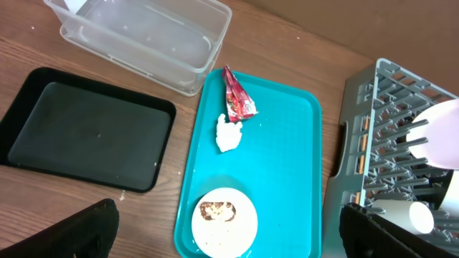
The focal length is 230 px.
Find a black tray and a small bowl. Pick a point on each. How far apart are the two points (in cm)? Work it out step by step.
Black tray: pixel (84, 128), depth ≈ 44.6 cm
Small bowl: pixel (224, 237), depth ≈ 43.3 cm
Difference across the image ≈ 33.7 cm
Depth difference = 44.6 − 43.3 = 1.3 cm
Distance = √(difference across the image² + depth difference²) = √(33.7² + 1.3²) = 33.7 cm
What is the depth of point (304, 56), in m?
0.658
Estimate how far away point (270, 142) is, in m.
0.541
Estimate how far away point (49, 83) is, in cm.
45.3
